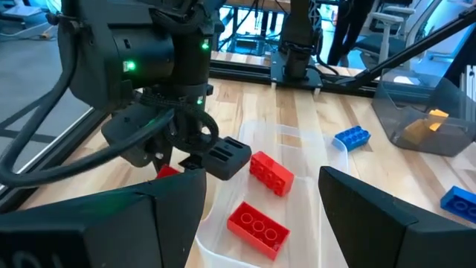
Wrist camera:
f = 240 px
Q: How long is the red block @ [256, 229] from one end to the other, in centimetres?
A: Roughly 6.4 centimeters.
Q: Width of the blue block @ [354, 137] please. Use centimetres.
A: About 3.6 centimeters.
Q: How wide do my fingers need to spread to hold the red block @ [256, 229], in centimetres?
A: Around 3.4 centimeters, I'd say.
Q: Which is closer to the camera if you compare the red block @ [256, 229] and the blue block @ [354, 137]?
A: That's the red block.
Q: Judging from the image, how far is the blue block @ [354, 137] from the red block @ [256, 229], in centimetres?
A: Approximately 26.6 centimeters.
